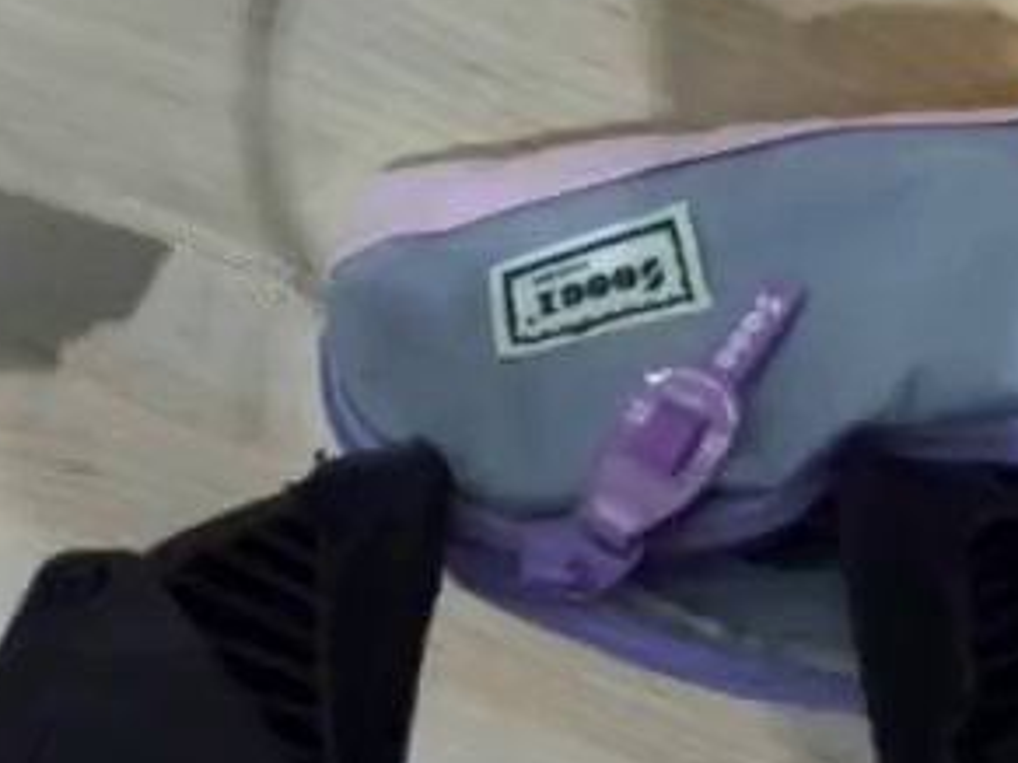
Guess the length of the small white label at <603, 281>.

Roughly 3.9 cm

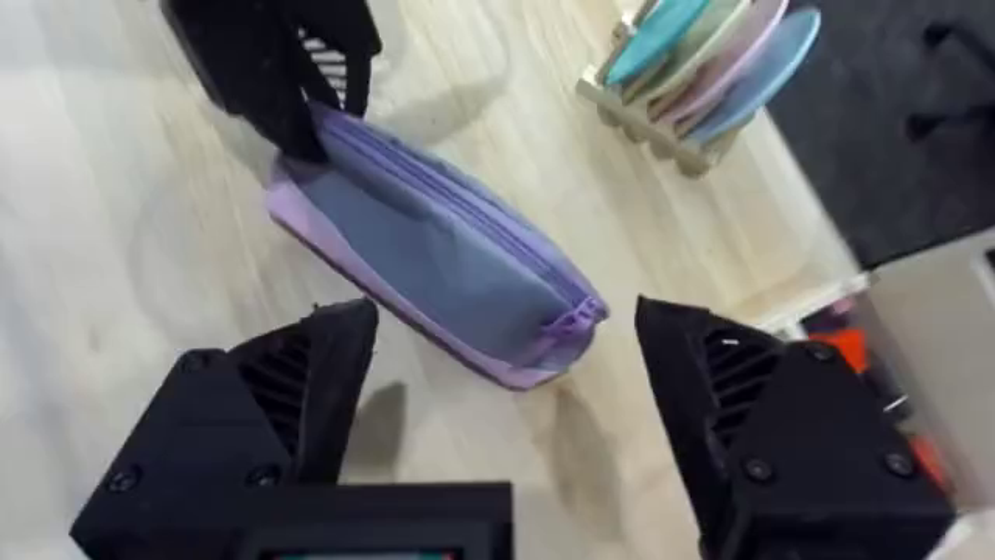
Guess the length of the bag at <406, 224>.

Roughly 18.2 cm

